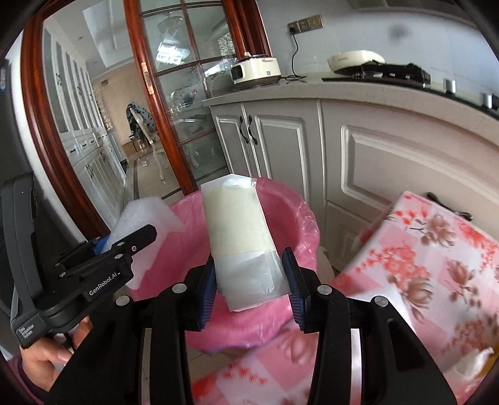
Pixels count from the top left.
Operator: Edge to edge, how wide is the cream paper packet at pixel [240, 237]? Tell me briefly.
Robot: 37 mm wide.
Operator: distance from camera to the cream paper packet at pixel [240, 237]? Answer in a sentence.
Robot: That's 111 mm.
